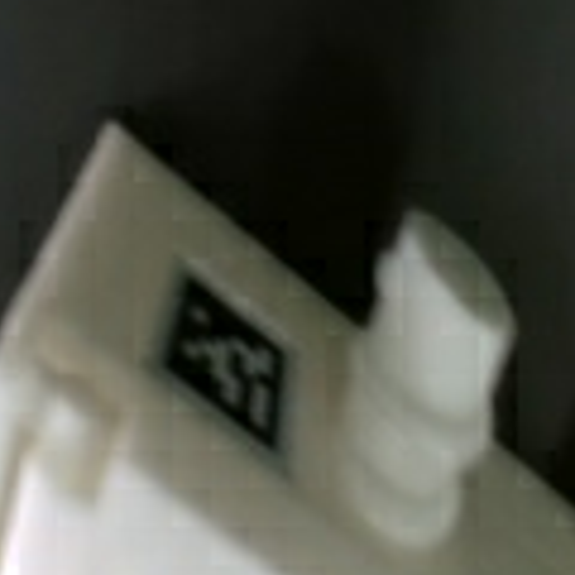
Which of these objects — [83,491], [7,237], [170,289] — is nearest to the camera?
[83,491]

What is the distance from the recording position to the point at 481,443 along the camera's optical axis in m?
0.123

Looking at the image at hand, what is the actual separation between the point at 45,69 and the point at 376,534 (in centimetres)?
8.2

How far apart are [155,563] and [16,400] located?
22mm

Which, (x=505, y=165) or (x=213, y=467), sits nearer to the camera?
(x=213, y=467)

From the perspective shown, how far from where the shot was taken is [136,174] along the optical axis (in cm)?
14.5

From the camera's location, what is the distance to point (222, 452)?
0.113 m

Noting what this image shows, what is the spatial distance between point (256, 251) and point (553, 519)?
0.230ft

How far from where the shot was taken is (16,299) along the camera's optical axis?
16.1 centimetres

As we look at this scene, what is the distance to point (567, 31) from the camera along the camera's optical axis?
0.143 metres

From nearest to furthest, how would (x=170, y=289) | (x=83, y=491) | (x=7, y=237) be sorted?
(x=83, y=491) → (x=170, y=289) → (x=7, y=237)

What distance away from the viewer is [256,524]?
0.357ft

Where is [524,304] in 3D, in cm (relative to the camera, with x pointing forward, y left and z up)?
(15.6, -5.0, -0.2)

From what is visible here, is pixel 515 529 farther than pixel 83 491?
Yes

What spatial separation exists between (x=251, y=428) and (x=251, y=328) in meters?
0.019

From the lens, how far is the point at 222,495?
109mm

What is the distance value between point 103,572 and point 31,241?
0.064m

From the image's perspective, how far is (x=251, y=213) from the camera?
0.154m

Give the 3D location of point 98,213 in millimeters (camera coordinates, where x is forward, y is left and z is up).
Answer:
(132, 32, 7)

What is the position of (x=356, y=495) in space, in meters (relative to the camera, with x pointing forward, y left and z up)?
(0.122, -0.011, -0.019)

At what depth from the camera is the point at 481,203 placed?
0.152 m
